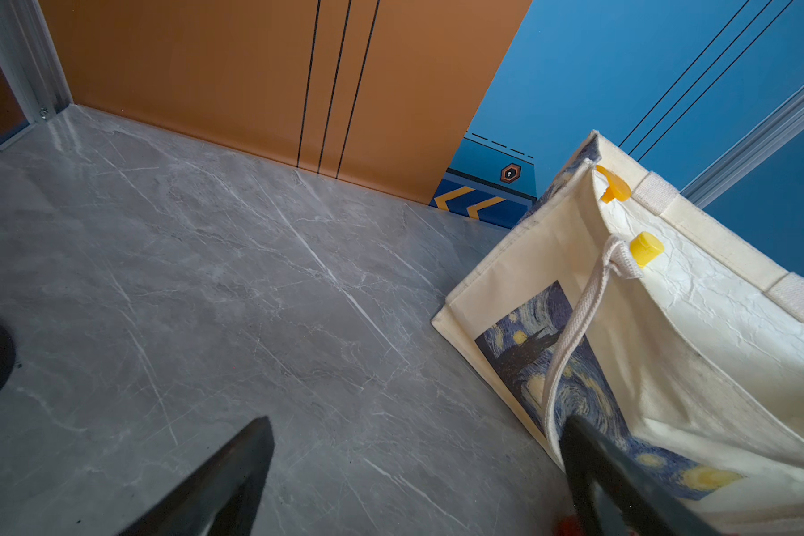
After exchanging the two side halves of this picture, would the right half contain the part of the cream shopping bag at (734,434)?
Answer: No.
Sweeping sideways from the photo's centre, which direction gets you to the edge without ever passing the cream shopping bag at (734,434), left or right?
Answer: Left.
